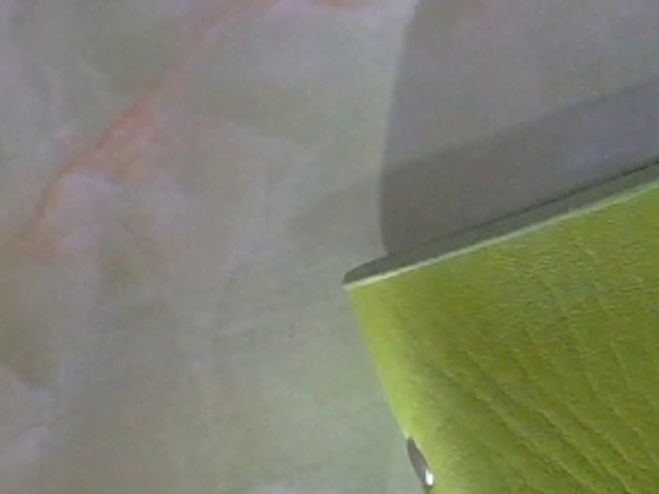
Q1. Camera-to-surface at [234, 454] range? Tell me briefly.
A1. The depth of the surface at [234, 454] is 11.1 cm.

Q2. From the camera, how far is the surface at [318, 87]? Answer in a sentence.
A2. From the viewpoint of this photo, the surface at [318, 87] is 11.2 cm away.

Q3. How far is the surface at [521, 377] from where the picture was taken? Answer in a sentence.
A3. The surface at [521, 377] has a depth from the camera of 9.6 cm.

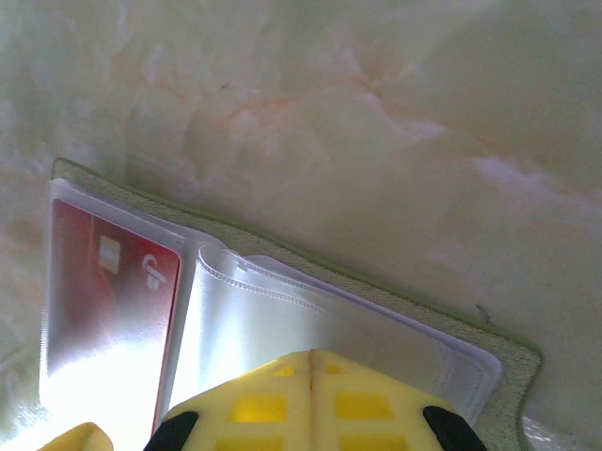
Q4. Camera-to-surface at [524, 95] range? Tell me briefly.
A4. The depth of the surface at [524, 95] is 7.2 cm.

Q5. From the camera, how far is the surface at [150, 292]? Answer in a sentence.
A5. From the viewpoint of this photo, the surface at [150, 292] is 11.4 cm away.

Q6. How far is the surface at [341, 235] from where the picture was taken? Answer in a sentence.
A6. The surface at [341, 235] has a depth from the camera of 9.6 cm.

